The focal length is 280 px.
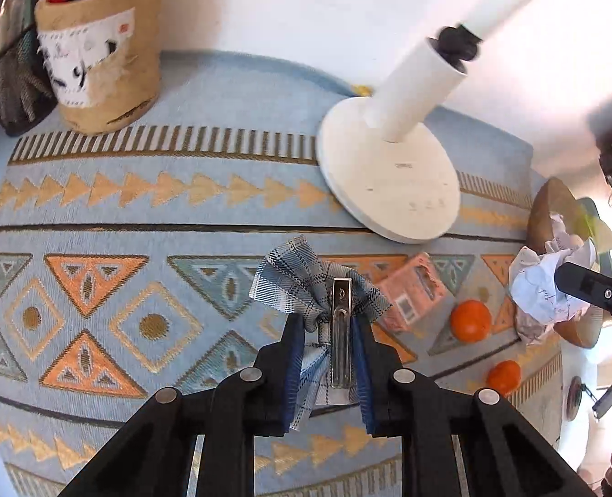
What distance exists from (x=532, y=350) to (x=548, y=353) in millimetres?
66

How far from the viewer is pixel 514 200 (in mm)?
335

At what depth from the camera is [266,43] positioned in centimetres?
20.6

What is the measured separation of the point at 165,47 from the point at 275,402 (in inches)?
11.28

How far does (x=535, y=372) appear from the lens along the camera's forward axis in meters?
0.25

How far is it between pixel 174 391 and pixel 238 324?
0.10 meters

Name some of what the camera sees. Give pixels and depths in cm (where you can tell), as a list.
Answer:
- blue plaid bow hair clip (316, 288): 11.9 cm
- patterned mat (147, 201): 16.8 cm
- pen cup (101, 55)
- pink packet (414, 292): 19.3 cm

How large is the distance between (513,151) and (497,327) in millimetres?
292

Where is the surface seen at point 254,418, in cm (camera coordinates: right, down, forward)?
(-1.4, 4.4, 6.3)

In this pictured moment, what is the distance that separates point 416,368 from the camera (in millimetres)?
198

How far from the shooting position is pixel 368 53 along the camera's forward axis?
0.22 metres

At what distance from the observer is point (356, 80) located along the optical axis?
0.845 feet

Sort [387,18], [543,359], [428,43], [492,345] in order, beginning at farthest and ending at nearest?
[543,359] → [492,345] → [387,18] → [428,43]

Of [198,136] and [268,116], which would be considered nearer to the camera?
[198,136]

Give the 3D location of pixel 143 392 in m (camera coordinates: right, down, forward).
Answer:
(-0.100, 0.086, 0.133)

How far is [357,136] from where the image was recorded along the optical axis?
226mm

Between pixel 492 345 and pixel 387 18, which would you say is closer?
pixel 387 18

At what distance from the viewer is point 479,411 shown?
0.05 meters
